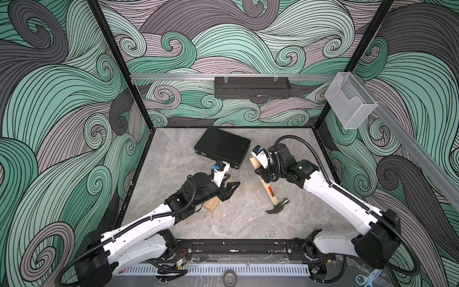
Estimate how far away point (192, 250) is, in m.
0.747
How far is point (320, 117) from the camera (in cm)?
119.4
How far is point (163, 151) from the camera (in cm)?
110.2
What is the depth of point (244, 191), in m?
0.929
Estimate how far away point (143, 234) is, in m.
0.469
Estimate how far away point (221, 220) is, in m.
0.832
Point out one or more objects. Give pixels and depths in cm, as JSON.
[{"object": "tape roll", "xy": [229, 276], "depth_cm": 68.8}]
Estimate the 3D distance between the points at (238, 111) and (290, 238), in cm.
78.8
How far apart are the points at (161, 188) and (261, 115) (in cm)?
78.4
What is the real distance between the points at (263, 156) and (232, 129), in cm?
57.0
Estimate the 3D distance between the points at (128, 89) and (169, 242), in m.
0.841
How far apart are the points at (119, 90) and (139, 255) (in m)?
0.792
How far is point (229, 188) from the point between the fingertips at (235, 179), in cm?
8.8
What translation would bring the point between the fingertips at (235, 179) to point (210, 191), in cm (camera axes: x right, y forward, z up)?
-9.6, -10.1, -2.1
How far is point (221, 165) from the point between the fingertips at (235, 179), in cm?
14.3
